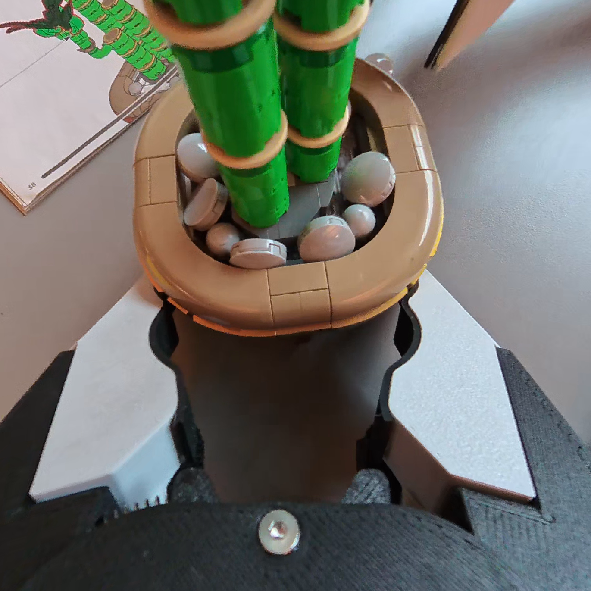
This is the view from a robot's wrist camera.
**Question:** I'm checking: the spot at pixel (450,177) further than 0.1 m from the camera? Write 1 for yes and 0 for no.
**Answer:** 1

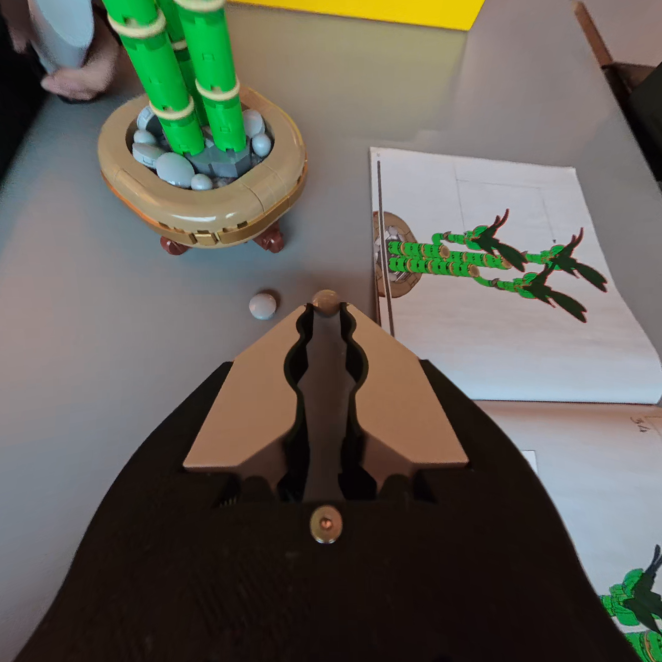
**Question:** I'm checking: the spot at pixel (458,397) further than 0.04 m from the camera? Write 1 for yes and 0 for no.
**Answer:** 1

